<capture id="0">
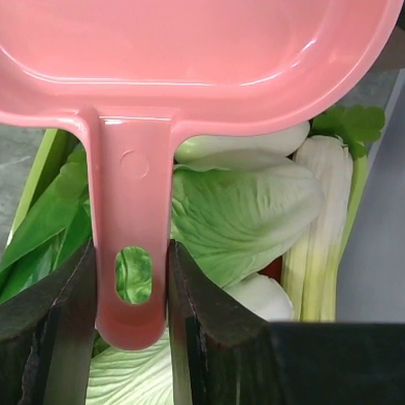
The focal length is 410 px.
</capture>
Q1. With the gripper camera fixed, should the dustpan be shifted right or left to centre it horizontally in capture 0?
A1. right

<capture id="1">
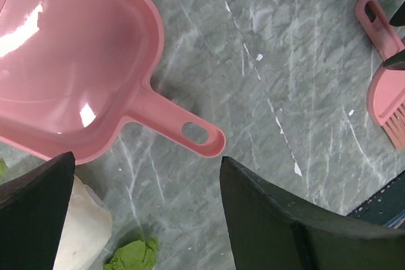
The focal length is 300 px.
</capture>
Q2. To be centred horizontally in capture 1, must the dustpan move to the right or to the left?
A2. right

